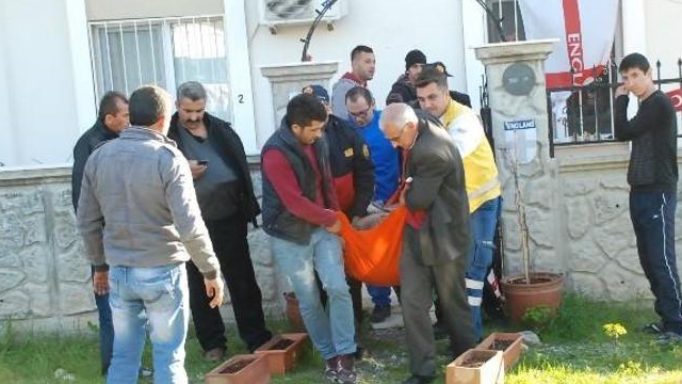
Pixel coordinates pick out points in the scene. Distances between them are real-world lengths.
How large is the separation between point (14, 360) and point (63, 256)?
32.9 inches

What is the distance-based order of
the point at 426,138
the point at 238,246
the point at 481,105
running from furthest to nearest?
the point at 481,105 > the point at 238,246 > the point at 426,138

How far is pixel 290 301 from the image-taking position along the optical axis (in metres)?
6.06

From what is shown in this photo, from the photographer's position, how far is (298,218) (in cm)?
497

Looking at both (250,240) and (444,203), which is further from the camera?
(250,240)

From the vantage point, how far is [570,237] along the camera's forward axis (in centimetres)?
627

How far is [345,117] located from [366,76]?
688mm

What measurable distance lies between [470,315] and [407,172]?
980mm

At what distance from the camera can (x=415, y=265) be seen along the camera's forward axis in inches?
192

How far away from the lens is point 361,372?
5338mm

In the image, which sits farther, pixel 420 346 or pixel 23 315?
pixel 23 315

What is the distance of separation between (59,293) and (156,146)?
2925 millimetres

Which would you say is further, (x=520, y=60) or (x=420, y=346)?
(x=520, y=60)

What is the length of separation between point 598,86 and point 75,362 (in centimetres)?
428

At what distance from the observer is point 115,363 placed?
417cm

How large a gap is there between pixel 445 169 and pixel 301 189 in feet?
2.93

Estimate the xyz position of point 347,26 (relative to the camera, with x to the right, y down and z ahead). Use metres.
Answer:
(0.08, -1.85, 9.28)

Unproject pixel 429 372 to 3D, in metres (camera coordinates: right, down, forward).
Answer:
(0.52, 1.06, 4.88)

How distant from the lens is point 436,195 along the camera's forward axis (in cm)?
474

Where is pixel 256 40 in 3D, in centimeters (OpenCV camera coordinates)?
(-96, -171, 940)

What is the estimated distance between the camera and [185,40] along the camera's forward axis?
9.64 m

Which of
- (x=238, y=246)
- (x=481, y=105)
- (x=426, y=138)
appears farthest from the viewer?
(x=481, y=105)

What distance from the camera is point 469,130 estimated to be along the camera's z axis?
5185 mm
